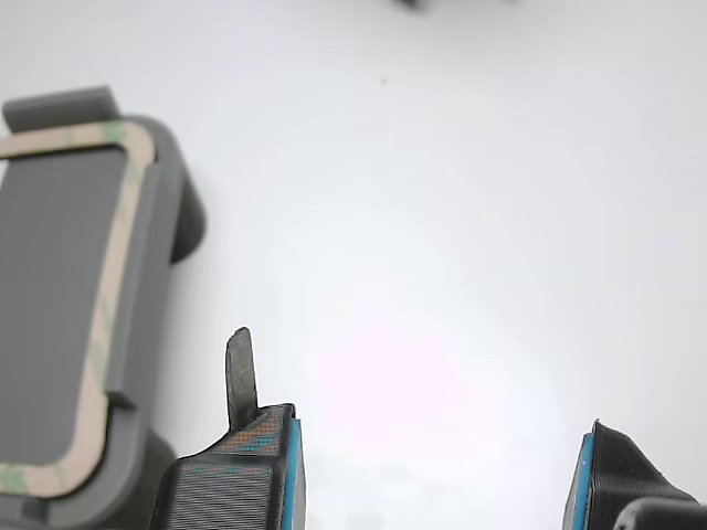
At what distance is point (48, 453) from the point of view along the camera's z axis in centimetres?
23.3

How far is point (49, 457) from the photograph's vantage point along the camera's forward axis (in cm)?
23.2

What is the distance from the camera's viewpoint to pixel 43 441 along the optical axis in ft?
0.77
